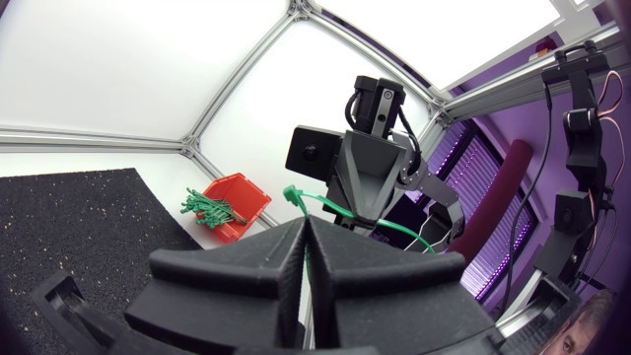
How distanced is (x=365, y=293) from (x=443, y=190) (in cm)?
40.8

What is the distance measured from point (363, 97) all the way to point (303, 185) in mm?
592

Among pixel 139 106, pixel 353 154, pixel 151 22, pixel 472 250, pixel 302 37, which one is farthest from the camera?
pixel 472 250

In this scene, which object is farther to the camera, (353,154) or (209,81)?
(209,81)

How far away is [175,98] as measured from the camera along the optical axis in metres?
0.625

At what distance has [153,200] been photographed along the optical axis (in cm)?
43.8

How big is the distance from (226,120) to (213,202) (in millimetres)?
414

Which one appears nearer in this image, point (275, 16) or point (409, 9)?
point (409, 9)

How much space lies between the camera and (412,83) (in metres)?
0.735

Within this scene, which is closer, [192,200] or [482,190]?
[192,200]

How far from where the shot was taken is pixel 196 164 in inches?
32.10

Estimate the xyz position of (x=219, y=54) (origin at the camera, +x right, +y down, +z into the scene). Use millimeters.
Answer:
(-296, -361, 661)

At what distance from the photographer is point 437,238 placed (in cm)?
39.5

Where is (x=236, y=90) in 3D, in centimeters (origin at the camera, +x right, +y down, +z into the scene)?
(-28.0, -28.3, 83.4)

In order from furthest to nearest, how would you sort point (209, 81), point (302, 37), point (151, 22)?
point (302, 37) > point (209, 81) > point (151, 22)

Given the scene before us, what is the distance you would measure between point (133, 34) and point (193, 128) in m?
0.518

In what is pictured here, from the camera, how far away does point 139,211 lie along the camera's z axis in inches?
14.66

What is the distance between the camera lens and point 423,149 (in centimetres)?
73.9

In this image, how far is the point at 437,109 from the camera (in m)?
0.723

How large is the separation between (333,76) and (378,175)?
0.718 metres

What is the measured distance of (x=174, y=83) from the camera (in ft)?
1.880

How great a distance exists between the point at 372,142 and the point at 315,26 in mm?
837

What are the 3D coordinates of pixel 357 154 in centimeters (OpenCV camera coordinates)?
(3.8, -0.5, 16.3)
